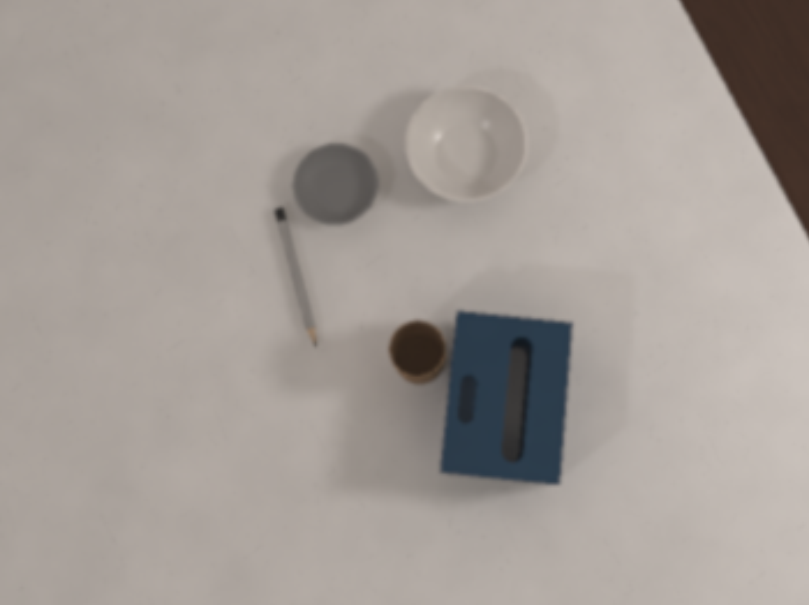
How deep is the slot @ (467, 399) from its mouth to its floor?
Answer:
0.01 m
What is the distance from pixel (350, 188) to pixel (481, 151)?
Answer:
0.12 m
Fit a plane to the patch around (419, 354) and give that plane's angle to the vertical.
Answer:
90°
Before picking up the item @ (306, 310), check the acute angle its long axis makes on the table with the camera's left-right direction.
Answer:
74°
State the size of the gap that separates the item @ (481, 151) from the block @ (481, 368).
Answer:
0.10 m
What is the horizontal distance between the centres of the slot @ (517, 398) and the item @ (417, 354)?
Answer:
0.09 m
